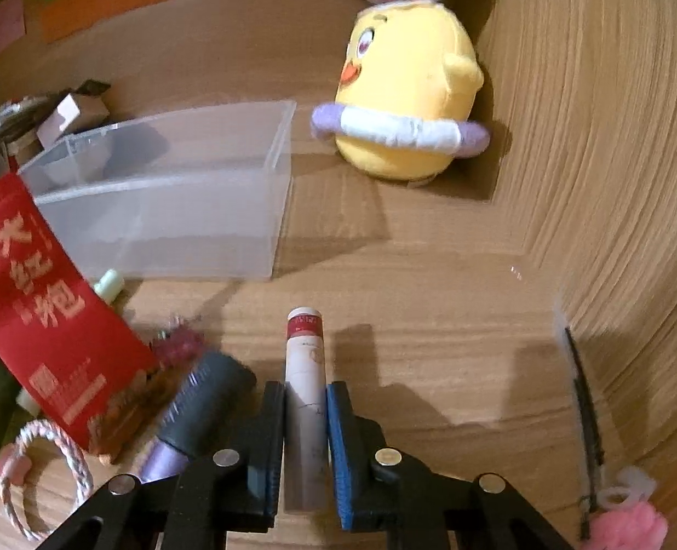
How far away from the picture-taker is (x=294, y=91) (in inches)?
14.31

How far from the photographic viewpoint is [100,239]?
17.2 cm

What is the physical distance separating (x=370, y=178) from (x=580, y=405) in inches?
10.27

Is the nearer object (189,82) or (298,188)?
(298,188)

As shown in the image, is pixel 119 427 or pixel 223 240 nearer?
pixel 119 427

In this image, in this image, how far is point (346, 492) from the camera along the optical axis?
6.6 centimetres

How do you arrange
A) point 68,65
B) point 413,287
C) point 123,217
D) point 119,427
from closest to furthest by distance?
point 119,427 → point 123,217 → point 413,287 → point 68,65

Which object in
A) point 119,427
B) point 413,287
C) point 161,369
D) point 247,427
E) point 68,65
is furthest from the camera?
point 68,65

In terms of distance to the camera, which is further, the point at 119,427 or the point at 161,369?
the point at 161,369

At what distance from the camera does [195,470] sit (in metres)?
0.064

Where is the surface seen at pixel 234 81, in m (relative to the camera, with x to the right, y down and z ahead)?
(-0.117, -0.237, 0.346)

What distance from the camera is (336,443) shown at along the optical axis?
84 mm

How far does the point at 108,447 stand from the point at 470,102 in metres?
0.326

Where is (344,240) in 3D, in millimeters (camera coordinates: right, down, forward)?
(5, -24, 237)

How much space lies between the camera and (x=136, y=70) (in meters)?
0.311

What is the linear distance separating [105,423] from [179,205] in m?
0.113

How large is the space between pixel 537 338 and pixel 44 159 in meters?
0.437

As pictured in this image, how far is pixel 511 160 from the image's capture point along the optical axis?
0.831ft

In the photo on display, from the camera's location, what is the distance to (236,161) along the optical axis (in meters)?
0.302

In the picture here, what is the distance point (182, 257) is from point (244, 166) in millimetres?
151

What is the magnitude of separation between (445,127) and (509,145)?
7.7 centimetres

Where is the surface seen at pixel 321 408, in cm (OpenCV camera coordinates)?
(-0.5, 4.4, 10.6)

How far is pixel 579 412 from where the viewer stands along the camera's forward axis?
136mm
